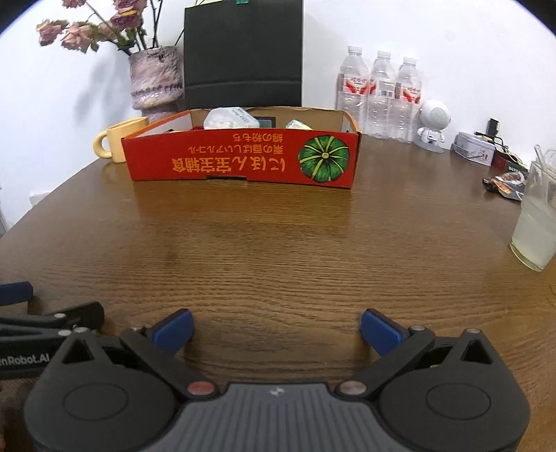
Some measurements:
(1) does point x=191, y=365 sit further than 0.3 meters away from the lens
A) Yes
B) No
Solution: B
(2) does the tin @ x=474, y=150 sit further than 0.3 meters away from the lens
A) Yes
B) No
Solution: A
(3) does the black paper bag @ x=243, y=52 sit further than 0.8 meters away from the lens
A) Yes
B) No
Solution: B
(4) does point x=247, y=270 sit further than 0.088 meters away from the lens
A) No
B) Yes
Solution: B
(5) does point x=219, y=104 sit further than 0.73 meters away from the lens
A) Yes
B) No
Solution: B
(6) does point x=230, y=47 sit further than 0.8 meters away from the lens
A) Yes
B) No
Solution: B
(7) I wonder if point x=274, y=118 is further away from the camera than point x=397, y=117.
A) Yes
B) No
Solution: B
